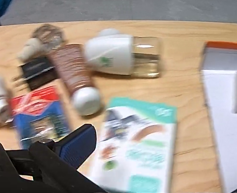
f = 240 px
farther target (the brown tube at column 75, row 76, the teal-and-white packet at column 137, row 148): the brown tube
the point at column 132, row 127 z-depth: 23cm
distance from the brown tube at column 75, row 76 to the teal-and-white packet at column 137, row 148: 11cm
